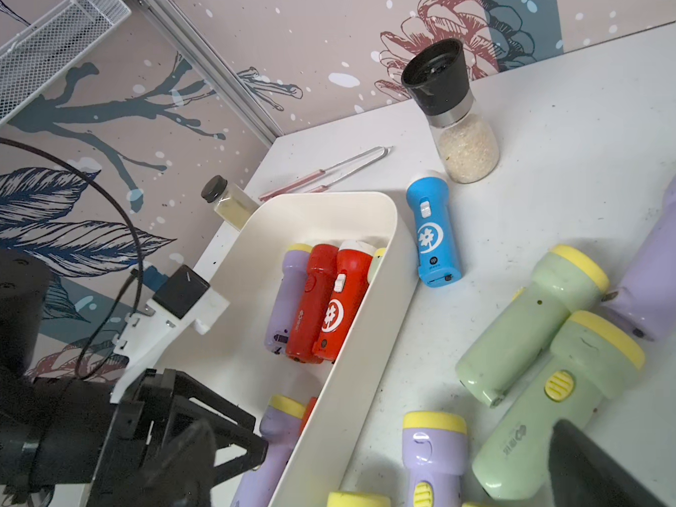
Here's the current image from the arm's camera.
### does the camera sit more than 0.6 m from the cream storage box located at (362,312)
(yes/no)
No.

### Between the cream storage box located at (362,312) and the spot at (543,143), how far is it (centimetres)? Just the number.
26

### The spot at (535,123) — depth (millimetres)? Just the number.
354

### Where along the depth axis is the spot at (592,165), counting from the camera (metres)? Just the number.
0.29

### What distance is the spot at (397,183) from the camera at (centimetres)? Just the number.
45

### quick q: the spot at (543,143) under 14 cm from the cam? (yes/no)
No.

